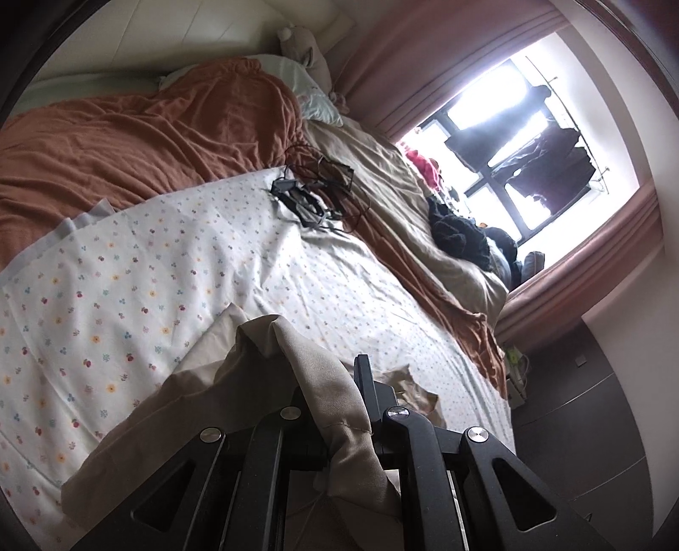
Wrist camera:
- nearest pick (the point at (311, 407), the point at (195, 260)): the point at (311, 407)
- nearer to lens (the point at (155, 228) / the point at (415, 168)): the point at (155, 228)
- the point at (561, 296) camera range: 132.0 cm
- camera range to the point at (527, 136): 153.1 cm
